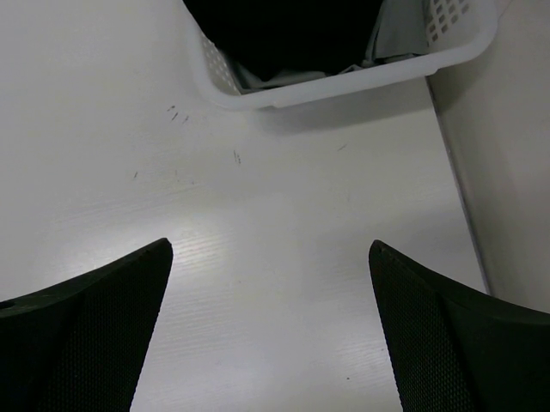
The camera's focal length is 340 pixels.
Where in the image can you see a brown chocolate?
Brown chocolate not visible
